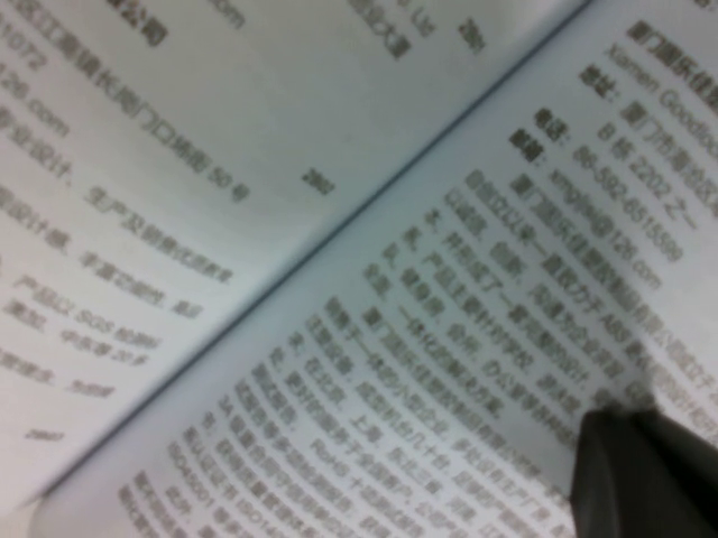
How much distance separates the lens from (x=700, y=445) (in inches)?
4.03

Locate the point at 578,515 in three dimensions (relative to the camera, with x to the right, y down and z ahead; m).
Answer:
(0.038, 0.039, 0.117)

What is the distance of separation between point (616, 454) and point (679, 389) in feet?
0.081

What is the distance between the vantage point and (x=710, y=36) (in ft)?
0.379

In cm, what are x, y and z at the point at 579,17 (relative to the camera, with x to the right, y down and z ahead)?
(4.0, -4.8, 12.3)

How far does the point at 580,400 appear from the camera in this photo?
0.399 feet

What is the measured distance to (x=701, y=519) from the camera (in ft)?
0.273

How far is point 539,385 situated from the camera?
4.83 inches

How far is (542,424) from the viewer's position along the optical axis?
0.403ft

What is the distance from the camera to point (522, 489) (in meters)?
0.124

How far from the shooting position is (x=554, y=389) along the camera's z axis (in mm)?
122

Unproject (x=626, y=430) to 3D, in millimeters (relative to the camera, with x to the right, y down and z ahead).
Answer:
(42, 23, 107)

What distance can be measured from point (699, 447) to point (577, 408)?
0.023m

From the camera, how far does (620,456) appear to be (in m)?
0.099

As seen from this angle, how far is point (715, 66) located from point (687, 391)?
5.5 centimetres
